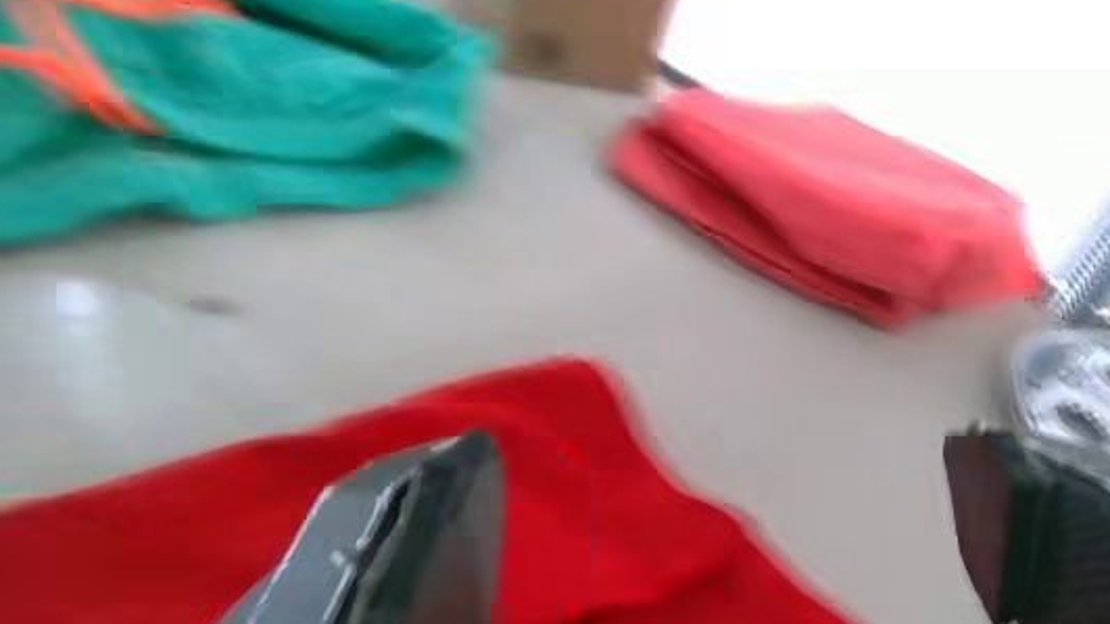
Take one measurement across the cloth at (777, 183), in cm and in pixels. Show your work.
Actual size ≈ 23.5 cm
Endpoints: (637, 123), (1033, 295)
Size in the image = sqrt((1033 - 637)^2 + (295 - 123)^2) = 432 px
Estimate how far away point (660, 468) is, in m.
0.246
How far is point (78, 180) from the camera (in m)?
0.246
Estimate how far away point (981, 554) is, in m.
0.090
